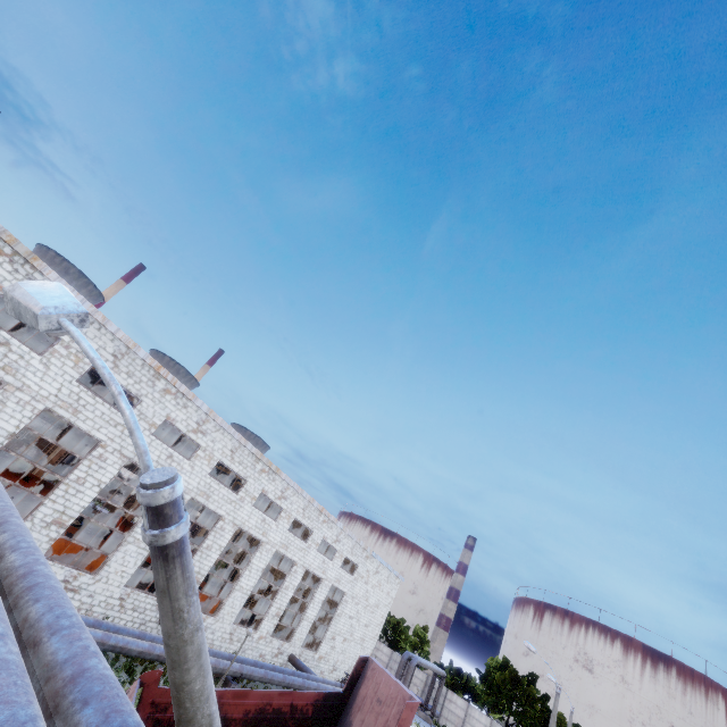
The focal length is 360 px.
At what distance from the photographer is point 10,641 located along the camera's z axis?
128 inches

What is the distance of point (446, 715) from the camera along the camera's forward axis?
152 feet

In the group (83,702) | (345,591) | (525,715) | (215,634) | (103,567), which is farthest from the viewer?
(525,715)

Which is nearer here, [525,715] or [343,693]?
[343,693]

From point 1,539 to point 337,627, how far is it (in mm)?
36143

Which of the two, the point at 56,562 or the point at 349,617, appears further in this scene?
the point at 349,617

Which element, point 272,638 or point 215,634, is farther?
point 272,638

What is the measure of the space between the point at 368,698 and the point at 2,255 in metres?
20.6

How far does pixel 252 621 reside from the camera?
35906mm

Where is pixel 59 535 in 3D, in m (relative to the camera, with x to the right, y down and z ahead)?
(-13.95, 7.90, 16.69)

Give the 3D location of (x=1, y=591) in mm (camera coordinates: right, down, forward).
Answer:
(-4755, 2993, 4777)

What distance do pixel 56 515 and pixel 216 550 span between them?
9.51m

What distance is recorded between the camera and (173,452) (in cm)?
2041

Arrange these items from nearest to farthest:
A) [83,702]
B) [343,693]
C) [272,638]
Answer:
[83,702]
[343,693]
[272,638]

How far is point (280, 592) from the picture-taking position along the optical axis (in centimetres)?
2786

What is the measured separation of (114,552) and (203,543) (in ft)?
16.5

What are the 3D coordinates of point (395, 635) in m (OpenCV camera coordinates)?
(5.06, 42.50, 56.78)

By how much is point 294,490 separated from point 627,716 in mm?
105751

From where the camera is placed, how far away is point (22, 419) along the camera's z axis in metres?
15.3

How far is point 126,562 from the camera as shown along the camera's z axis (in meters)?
19.0

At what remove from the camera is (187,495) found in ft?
70.0

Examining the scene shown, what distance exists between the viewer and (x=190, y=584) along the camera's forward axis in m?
2.55

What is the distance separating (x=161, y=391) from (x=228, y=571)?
31819 mm
